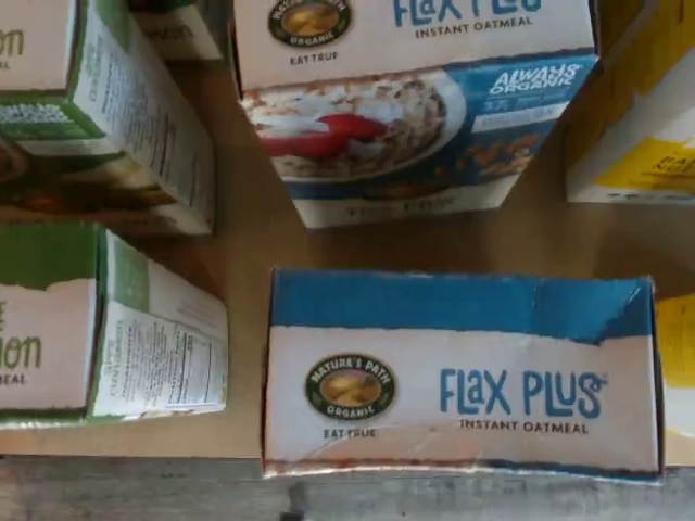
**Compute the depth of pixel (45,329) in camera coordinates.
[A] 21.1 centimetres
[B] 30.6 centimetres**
A

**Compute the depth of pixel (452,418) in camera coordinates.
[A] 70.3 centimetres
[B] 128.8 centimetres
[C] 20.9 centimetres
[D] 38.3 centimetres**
C

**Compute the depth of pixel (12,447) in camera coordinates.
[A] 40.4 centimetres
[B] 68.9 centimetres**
A

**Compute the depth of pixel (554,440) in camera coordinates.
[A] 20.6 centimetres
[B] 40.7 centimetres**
A

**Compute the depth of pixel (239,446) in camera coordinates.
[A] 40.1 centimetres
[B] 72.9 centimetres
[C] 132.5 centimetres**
A

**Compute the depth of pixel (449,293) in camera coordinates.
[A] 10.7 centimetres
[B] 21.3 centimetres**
B

